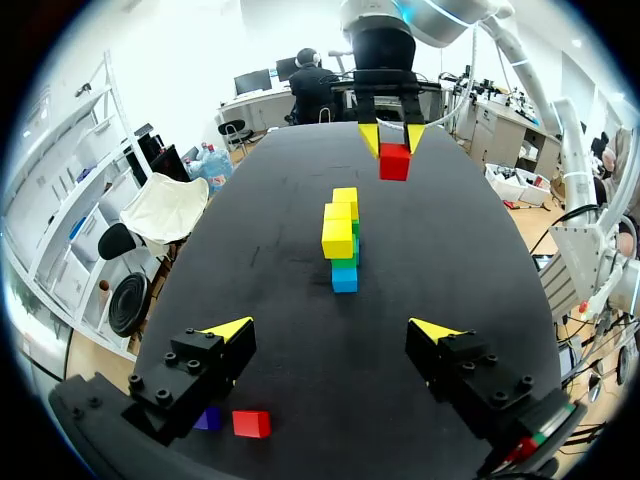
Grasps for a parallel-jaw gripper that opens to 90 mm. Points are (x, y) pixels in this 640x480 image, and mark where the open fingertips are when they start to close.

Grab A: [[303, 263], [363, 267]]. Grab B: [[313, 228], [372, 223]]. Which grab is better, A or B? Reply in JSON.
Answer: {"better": "B", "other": "off_balance"}

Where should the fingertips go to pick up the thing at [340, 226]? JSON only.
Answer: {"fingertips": [[318, 228], [361, 231]]}

